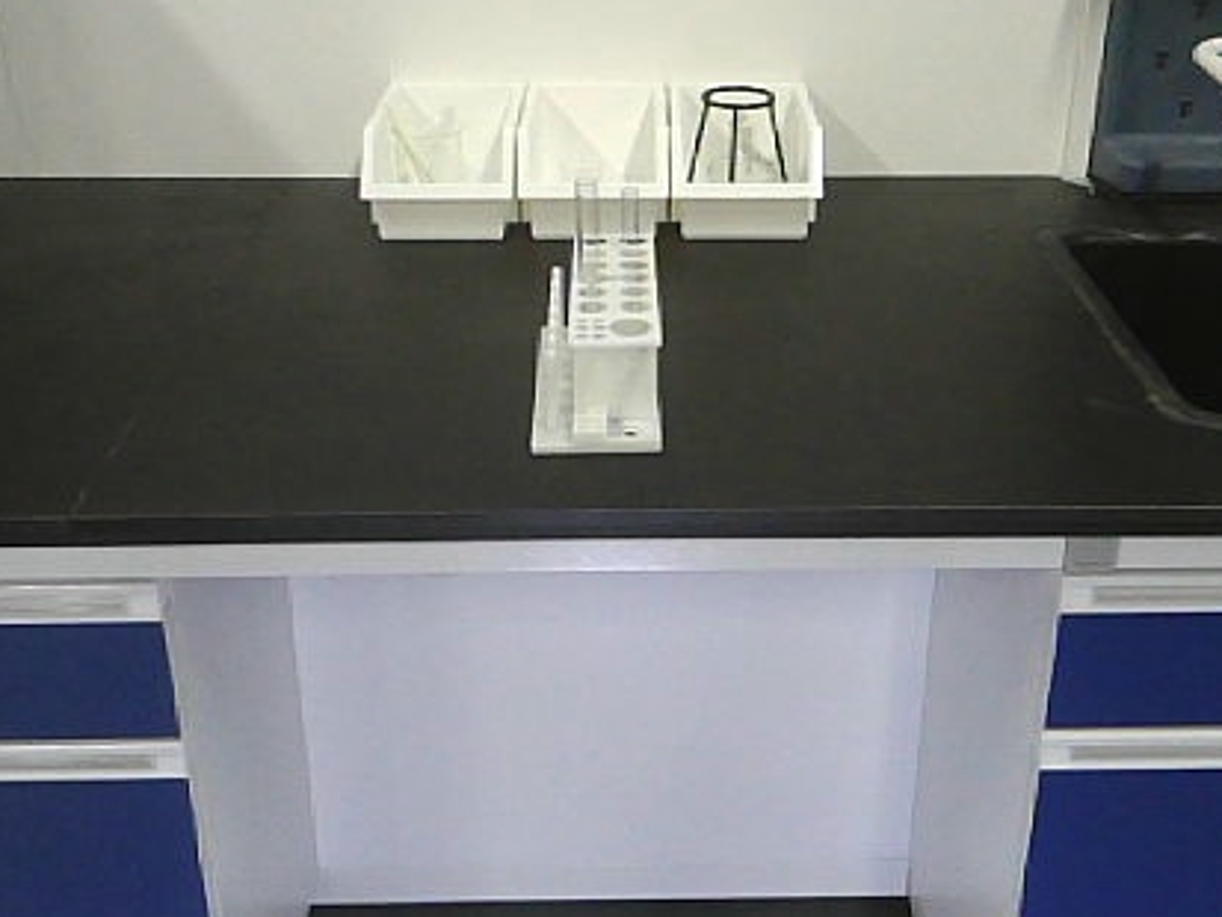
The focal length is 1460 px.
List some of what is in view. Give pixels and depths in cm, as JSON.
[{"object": "black wire tripod stand", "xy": [735, 107], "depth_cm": 163.3}, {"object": "clear glass flask", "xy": [738, 143], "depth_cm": 157.0}, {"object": "white test tube rack", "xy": [599, 359], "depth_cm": 109.7}, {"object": "clear glass beaker", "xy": [424, 143], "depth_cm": 162.3}]
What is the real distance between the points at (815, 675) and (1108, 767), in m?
0.420
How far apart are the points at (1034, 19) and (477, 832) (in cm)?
110.1
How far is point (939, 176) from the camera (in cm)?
168.4
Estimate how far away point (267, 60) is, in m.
1.638
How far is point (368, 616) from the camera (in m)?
1.491
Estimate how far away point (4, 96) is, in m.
1.678
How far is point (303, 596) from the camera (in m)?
1.483
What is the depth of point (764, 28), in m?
1.619
